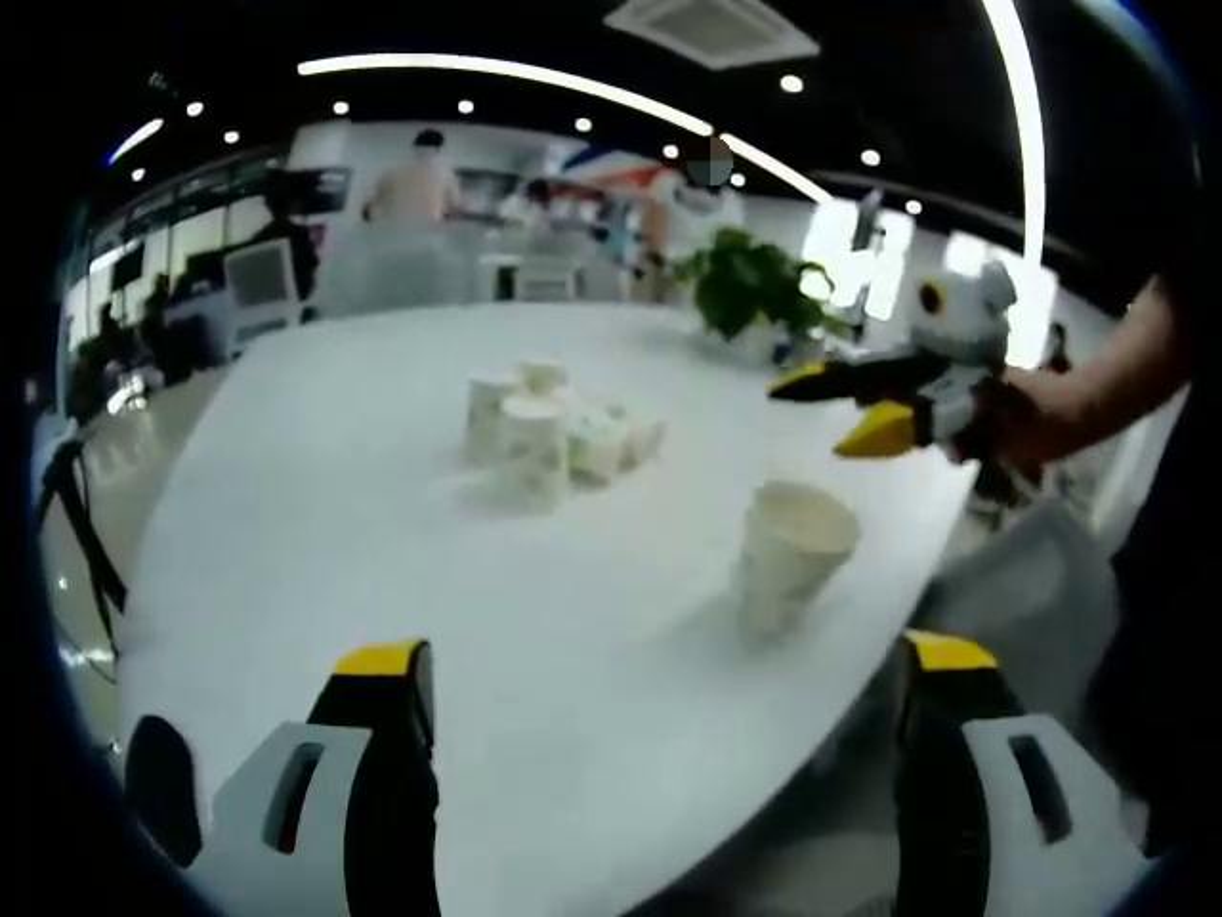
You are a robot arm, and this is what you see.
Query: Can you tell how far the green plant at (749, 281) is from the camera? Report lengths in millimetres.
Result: ~729 mm.
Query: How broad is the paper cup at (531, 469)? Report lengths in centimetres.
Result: ~5.0 cm.
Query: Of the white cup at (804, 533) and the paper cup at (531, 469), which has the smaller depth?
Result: The white cup.
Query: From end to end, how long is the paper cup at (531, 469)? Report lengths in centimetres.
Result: ~9.1 cm.
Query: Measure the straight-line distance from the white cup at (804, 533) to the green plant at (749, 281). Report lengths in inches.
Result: ~25.9 in.
